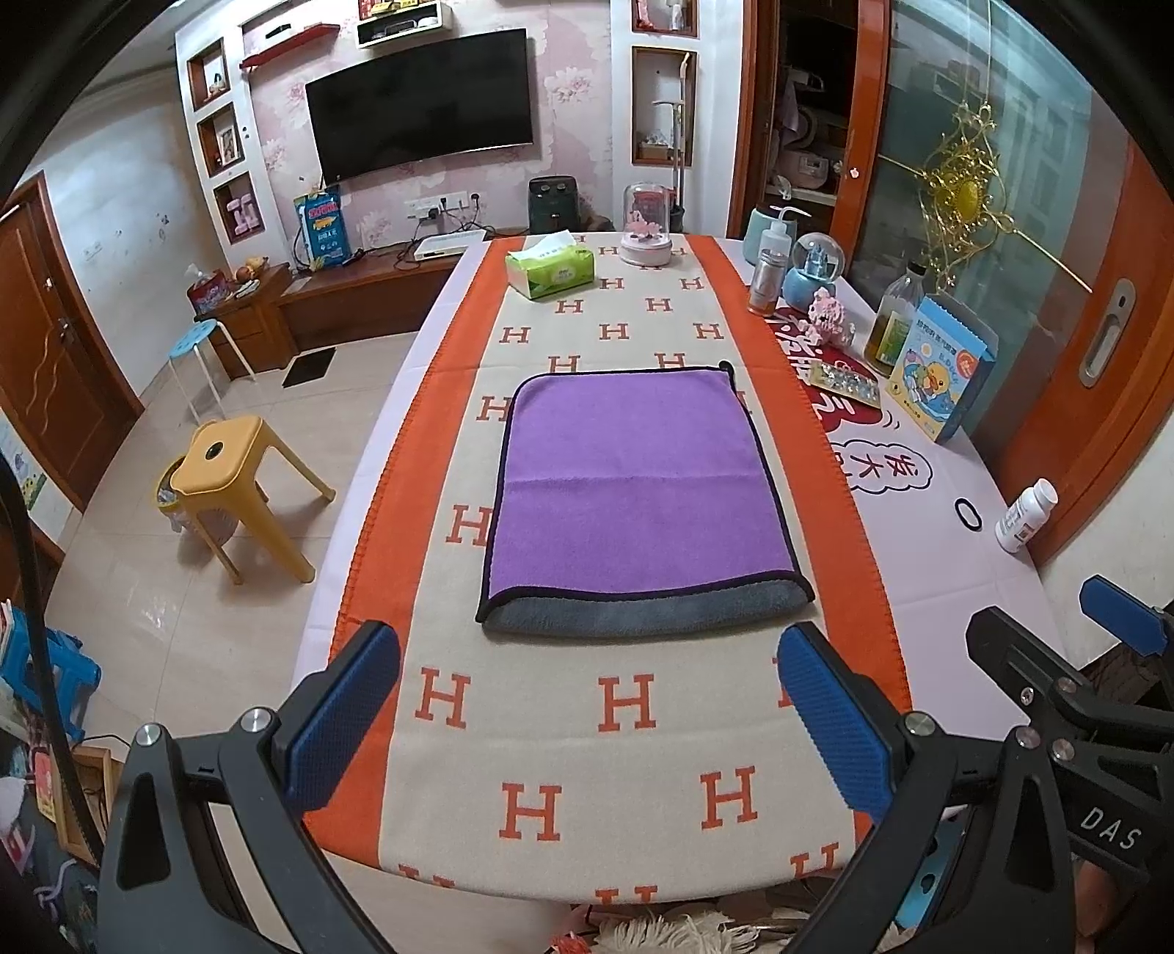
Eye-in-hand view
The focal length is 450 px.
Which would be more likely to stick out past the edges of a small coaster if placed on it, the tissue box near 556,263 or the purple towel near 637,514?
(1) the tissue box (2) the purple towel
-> (2) the purple towel
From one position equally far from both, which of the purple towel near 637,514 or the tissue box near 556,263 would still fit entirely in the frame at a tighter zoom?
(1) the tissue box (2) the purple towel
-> (1) the tissue box
